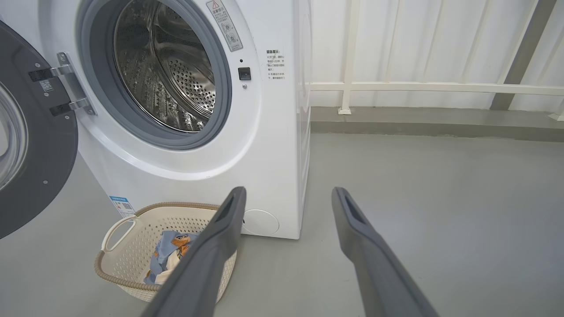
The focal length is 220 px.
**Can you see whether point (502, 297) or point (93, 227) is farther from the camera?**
point (93, 227)

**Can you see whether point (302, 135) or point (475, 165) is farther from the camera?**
point (475, 165)

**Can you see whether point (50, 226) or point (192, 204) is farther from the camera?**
point (50, 226)

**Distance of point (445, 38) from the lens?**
94.2 centimetres

